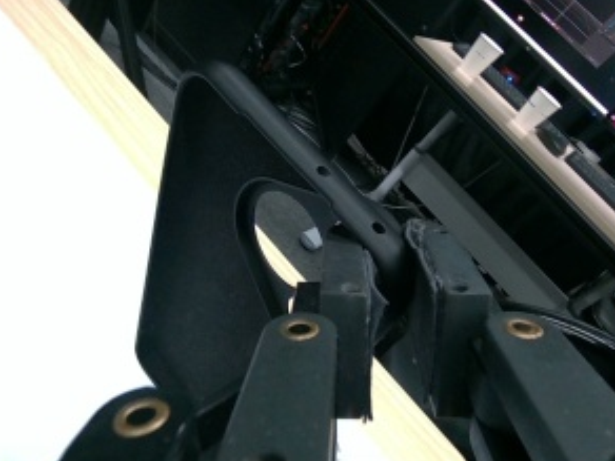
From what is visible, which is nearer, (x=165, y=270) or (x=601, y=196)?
(x=165, y=270)

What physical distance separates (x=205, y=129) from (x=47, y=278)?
10.03 inches

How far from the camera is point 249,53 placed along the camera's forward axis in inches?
64.98

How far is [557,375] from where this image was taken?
0.189 ft

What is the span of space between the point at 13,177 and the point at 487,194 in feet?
5.560

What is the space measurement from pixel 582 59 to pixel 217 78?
1.470 metres

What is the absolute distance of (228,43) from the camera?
1562 millimetres

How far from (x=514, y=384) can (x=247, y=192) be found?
8.8cm

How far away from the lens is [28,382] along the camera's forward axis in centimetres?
27.9

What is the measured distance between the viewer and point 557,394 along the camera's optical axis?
5.4cm

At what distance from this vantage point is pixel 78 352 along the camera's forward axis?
11.98 inches

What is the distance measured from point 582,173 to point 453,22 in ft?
2.079

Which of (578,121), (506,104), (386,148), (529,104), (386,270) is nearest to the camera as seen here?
(386,270)

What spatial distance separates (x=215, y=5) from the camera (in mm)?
1500

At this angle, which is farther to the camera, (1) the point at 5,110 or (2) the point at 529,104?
(2) the point at 529,104

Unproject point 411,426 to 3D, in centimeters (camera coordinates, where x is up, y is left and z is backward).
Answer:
(-18.8, -10.1, -43.0)

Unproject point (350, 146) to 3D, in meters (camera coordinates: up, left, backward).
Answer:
(0.373, -0.195, -2.018)

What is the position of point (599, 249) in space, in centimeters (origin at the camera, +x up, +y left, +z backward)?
(-3.9, -59.4, -88.0)

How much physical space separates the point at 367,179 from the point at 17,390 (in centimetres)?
180.5

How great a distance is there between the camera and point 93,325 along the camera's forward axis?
32.1 cm

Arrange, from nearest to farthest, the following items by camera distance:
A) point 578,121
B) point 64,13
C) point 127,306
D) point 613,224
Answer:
point 127,306 → point 64,13 → point 613,224 → point 578,121

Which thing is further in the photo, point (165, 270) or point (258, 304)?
point (165, 270)

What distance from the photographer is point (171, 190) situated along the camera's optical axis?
14.8 centimetres
